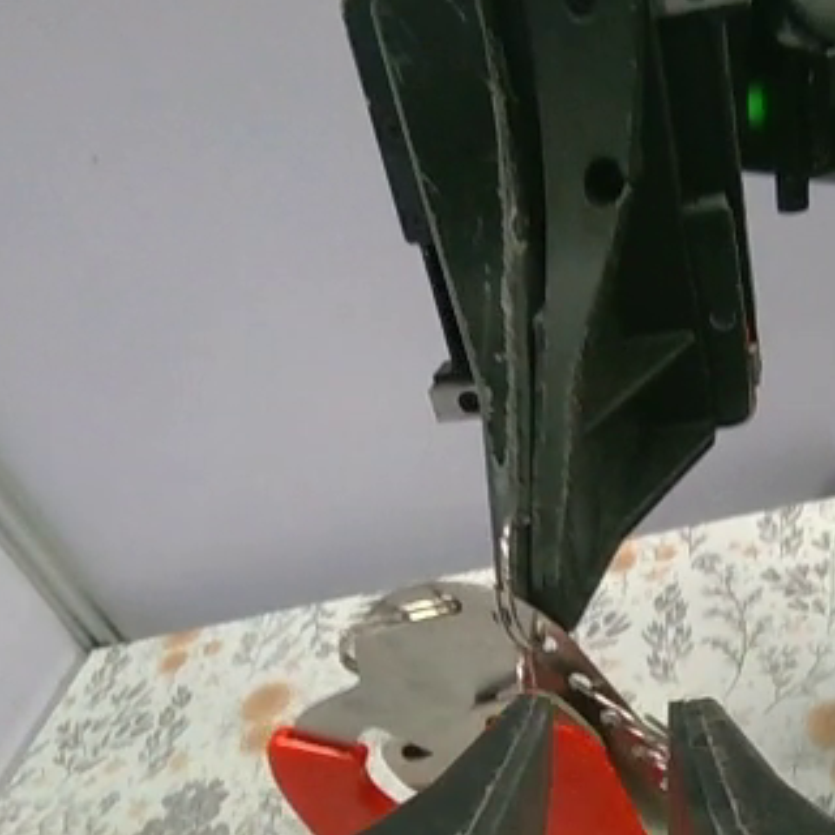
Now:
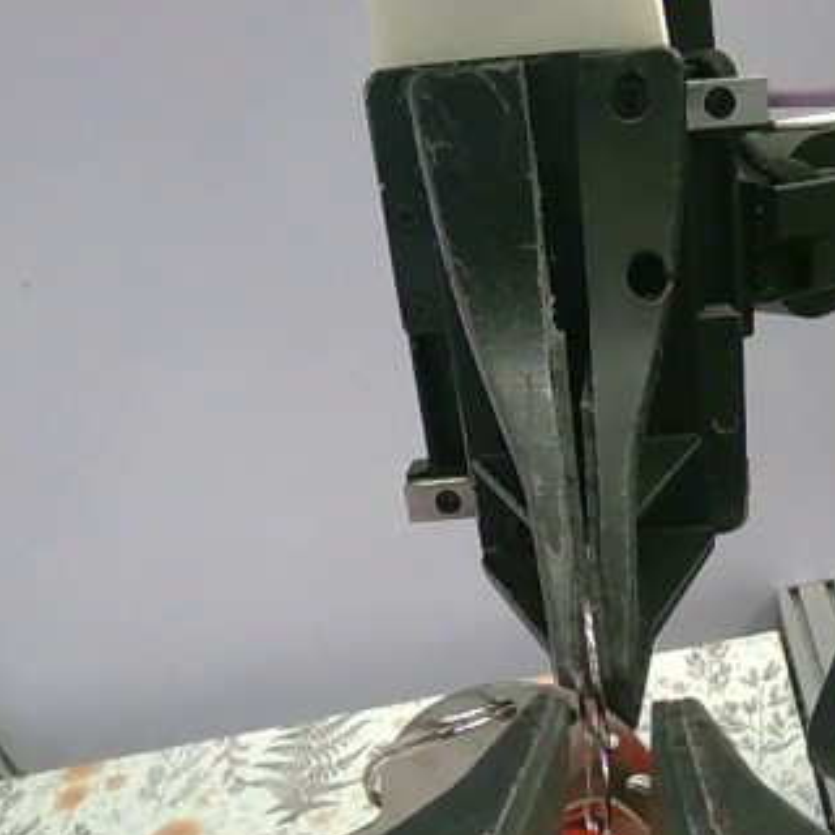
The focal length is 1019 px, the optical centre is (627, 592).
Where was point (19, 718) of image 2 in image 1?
[121, 589]
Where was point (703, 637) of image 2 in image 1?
[777, 501]
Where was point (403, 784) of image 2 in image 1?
moved
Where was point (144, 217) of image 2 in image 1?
[203, 82]
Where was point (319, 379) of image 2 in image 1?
[385, 245]
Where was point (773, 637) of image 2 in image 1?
out of view
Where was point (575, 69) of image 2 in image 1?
moved
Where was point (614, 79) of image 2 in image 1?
moved
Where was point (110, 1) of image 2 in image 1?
out of view
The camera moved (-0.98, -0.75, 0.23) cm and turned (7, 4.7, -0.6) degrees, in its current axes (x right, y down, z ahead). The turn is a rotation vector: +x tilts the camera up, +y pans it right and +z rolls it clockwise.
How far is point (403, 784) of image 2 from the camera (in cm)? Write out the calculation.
Same point in image 1: it moved, so can't triangulate
Estimated depth ~ 15.7 cm
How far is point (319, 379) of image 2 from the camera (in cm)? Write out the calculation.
Same point in image 1: (385, 245)
Lens distortion: small
With the camera's turn undone = (385, 245) rotated by (-7, -4.7, 0.6) degrees = (307, 370)
Parallax in x = 307 - 319 = -12 px
Pixels from centre = 307 - 627 = -320 px
Depth = (focal length * move right - pixels from centre * move ahead) / parallax = (1019 * (-0.98) - (-320) * 0.23) / (-12) = (-998.62 - (-73.6)) / (-12) = -925.02 / (-12) = 77.1 cm
